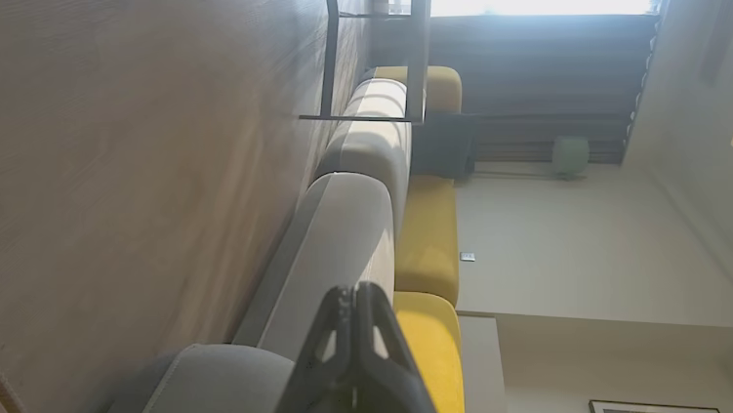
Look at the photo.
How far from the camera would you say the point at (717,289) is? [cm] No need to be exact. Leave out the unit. 266
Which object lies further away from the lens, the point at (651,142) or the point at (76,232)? point at (651,142)
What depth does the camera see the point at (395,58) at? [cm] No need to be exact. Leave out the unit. 339
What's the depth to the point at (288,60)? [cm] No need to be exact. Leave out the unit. 164
